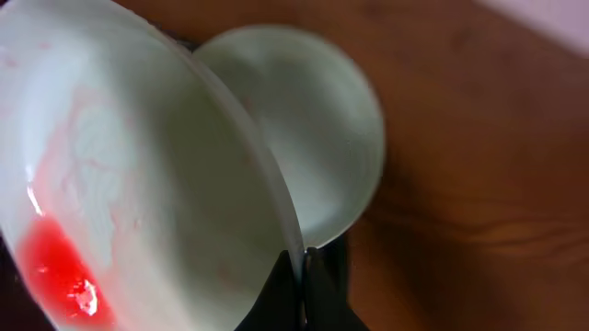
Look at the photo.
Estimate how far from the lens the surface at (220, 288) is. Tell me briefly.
That's 109 mm.

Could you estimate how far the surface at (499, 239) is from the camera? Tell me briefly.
I'd estimate 336 mm.

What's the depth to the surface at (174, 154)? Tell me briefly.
Its depth is about 104 mm.

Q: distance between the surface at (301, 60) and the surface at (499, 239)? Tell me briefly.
298 mm

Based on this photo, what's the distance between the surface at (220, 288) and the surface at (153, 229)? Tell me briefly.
Approximately 34 mm.

